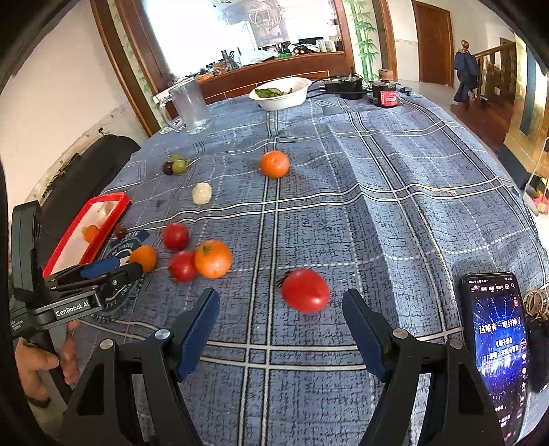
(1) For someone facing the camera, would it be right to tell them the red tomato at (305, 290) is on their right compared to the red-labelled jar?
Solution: yes
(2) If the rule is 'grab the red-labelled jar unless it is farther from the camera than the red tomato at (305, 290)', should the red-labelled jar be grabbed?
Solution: no
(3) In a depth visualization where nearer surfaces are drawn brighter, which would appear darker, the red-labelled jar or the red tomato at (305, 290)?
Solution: the red-labelled jar
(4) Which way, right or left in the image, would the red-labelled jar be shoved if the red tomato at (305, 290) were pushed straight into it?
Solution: right
